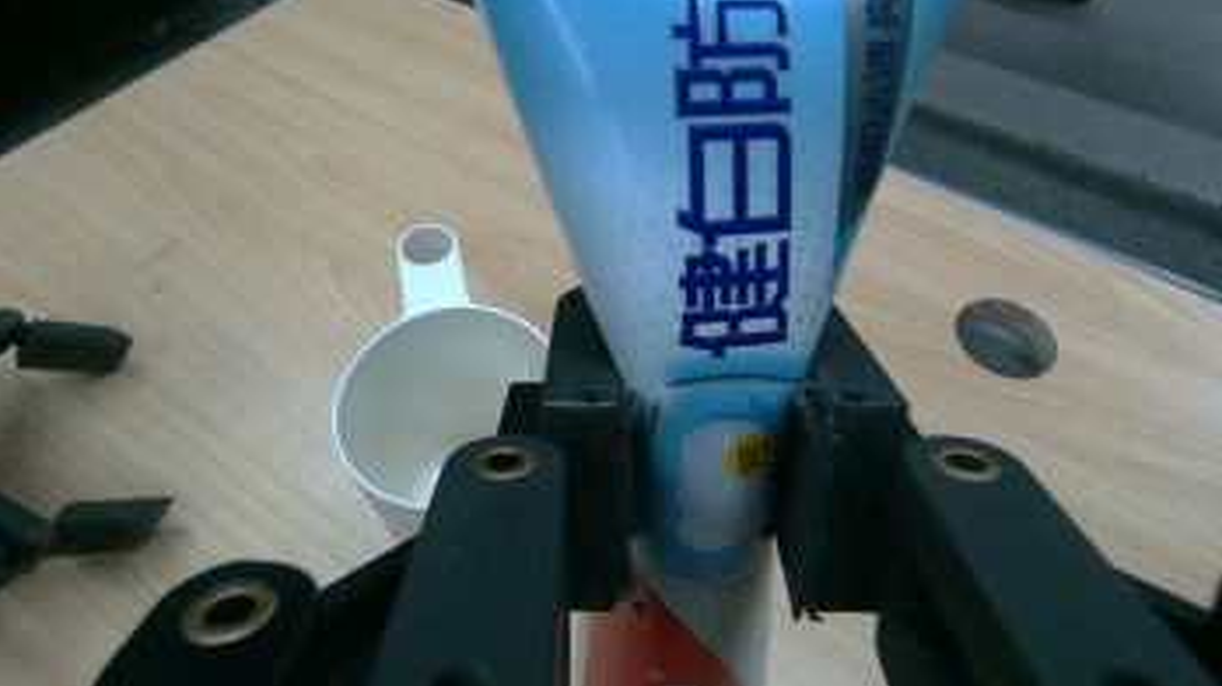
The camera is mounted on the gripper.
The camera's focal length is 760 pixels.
Treating the image as a 2D array with row 0 at the bottom, is the tube at 723,138 in a higher-numbered row than the mug at 428,400?
A. no B. yes
B.
Is a rightward sweep from the image centre the one that risks meeting the small dark disc at 1006,341?
A. no B. yes
B.
When the tube at 723,138 is pulled away from the small dark disc at 1006,341, which side of the tube at 723,138 goes first, left or right?
A. right B. left
B.
Imagine walking toward the camera from a point far beyond both objects along its line of sight. Which would you reach second, the tube at 723,138 or the mug at 428,400?
A. the mug B. the tube
B.
If the items were numbered upward starting from the bottom of the picture, which of the tube at 723,138 or the mug at 428,400 gets the larger number?
A. the tube B. the mug
A.
Wedging a spacer between the tube at 723,138 and the mug at 428,400, should it be placed just right or left of the tube at 723,138 in the image?
A. left B. right
A.
